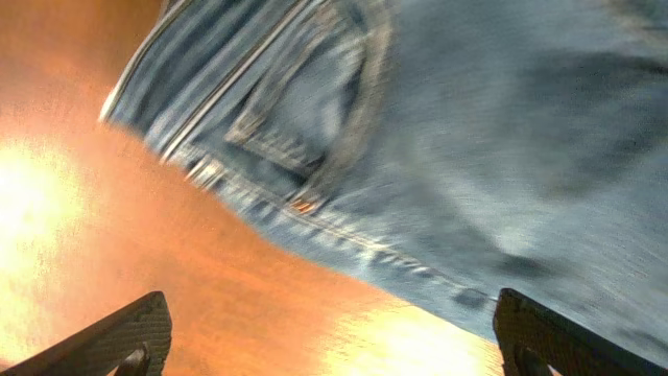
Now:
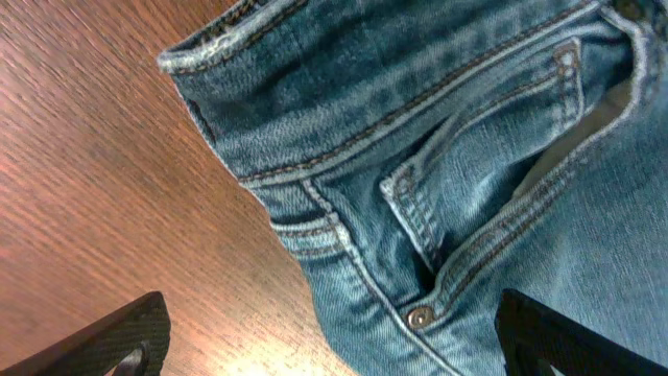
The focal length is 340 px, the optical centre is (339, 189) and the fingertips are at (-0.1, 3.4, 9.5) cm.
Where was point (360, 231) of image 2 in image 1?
[229, 162]
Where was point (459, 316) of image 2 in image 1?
[332, 200]
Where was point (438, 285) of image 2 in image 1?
[310, 183]
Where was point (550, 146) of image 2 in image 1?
[361, 69]
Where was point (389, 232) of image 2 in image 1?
[258, 160]
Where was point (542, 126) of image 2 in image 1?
[330, 64]
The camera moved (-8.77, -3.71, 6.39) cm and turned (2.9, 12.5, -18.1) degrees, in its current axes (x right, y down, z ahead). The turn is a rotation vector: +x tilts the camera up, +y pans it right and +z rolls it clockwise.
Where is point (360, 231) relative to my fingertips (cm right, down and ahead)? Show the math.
Match in image 1: (229, 162)
Lens distortion: small
Corrected for the turn = (229, 162) rotated by (-2.9, -12.5, 18.1) degrees = (155, 129)
Shift in x = 155 - 360 = -205 px
Pixels from centre = 155 - 339 = -184 px
Depth = (focal length * move right - pixels from centre * move ahead) / shift = (340 * (-8.77) - (-184) * 6.39) / (-205) = (-2981.8 - (-1175.76)) / (-205) = -1806.04 / (-205) = 8.8 cm
Right of the camera = (x - centre x) * depth / focal length = (360 - 339) * 8.8 / 340 = 0.5 cm
Down from the camera = (y - centre y) * depth / focal length = (231 - 189) * 8.8 / 340 = 1.1 cm
From the fingertips = (right, down, depth) - fingertips = (0.5, 1.1, 8.8) - (-0.1, 3.4, 9.5) = (0.6, -2.3, -0.7) cm
Would the fingertips close on that exact spot? no
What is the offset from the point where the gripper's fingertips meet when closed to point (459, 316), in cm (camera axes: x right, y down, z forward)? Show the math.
Match in image 1: (332, 200)
Lens distortion: small
Corrected for the turn = (332, 200) rotated by (-2.9, -12.5, 18.1) degrees = (251, 203)
Shift in x = 251 - 459 = -208 px
Pixels from centre = 251 - 339 = -88 px
Depth = (focal length * move right - pixels from centre * move ahead) / shift = (340 * (-8.77) - (-88) * 6.39) / (-208) = (-2981.8 - (-562.32)) / (-208) = -2419.48 / (-208) = 11.6 cm
Right of the camera = (x - centre x) * depth / focal length = (459 - 339) * 11.6 / 340 = 4.1 cm
Down from the camera = (y - centre y) * depth / focal length = (316 - 189) * 11.6 / 340 = 4.3 cm
From the fingertips = (right, down, depth) - fingertips = (4.1, 4.3, 11.6) - (-0.1, 3.4, 9.5) = (4.2, 0.9, 2.1) cm
Would the fingertips close on that exact spot? maybe
